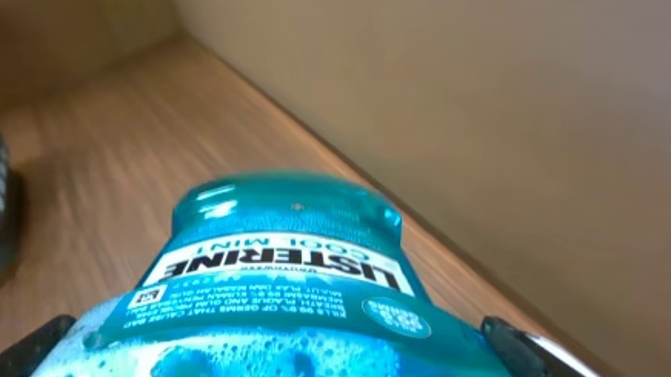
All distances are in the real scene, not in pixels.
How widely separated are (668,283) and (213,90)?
53.9cm

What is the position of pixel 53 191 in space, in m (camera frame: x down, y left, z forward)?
(0.004, 0.329, 0.549)

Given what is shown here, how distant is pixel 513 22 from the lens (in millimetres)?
259

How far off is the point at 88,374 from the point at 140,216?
45.1 cm

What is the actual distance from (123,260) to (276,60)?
0.269 metres

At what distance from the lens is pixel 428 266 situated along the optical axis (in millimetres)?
390

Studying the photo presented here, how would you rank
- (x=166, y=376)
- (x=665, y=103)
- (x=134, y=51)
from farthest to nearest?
(x=134, y=51) → (x=665, y=103) → (x=166, y=376)

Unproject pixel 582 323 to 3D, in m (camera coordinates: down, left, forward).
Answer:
(0.085, -0.155, 0.338)

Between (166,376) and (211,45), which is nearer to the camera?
(166,376)

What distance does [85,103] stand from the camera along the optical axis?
69.5cm

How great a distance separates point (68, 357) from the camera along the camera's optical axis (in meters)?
0.071

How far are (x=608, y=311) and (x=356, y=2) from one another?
25.9 cm

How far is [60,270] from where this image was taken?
0.452 meters

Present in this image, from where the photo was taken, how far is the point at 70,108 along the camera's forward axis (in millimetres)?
697

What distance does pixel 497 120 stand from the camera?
1.011ft

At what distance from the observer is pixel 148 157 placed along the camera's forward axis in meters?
0.564

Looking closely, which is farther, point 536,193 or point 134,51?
point 134,51

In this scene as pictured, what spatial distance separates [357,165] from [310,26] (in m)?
0.140

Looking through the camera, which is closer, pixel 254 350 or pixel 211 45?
pixel 254 350

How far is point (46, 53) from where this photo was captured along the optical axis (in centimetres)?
73.8

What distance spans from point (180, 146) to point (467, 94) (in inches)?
14.27

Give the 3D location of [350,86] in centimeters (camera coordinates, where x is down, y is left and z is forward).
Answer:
(-9.0, -1.2, 44.1)

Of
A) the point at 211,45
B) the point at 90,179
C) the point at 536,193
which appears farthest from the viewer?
the point at 211,45
